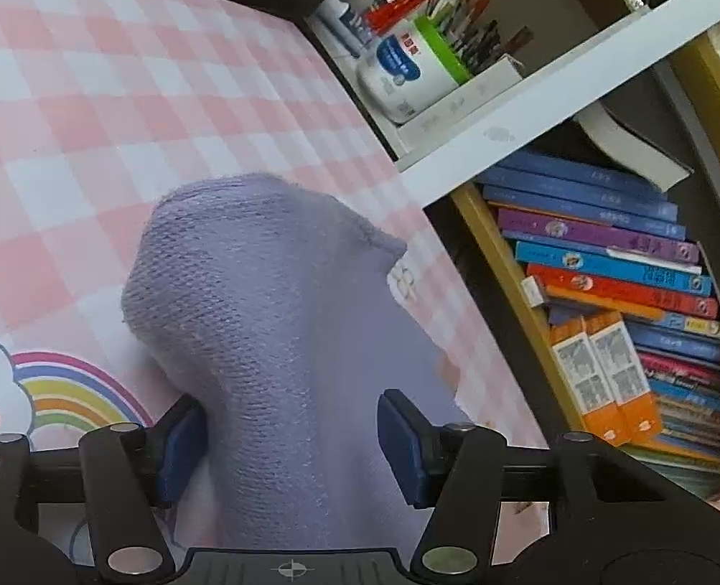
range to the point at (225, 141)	26.0 cm.
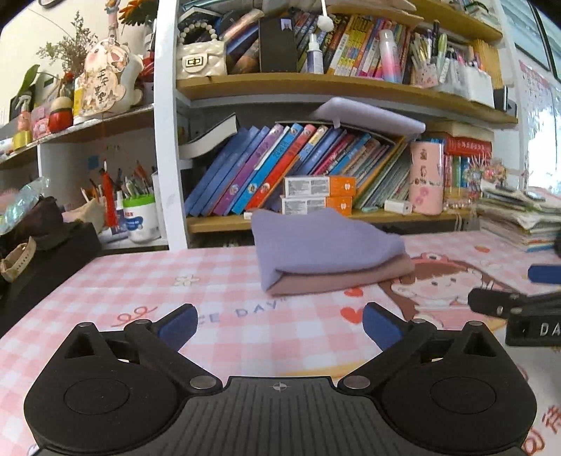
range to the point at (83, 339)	6.7 cm.
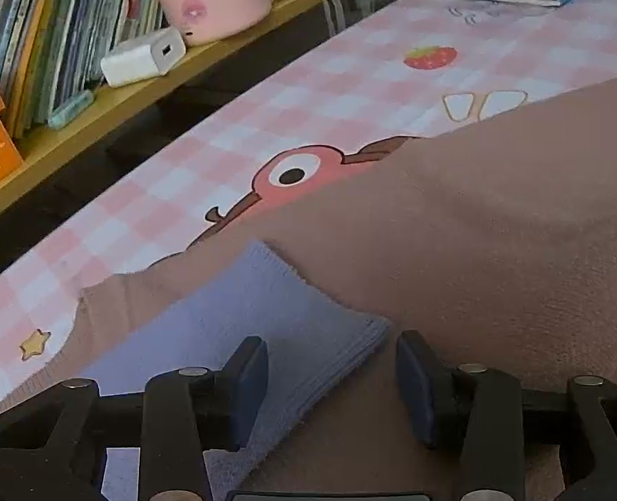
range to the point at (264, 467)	14.1 cm.
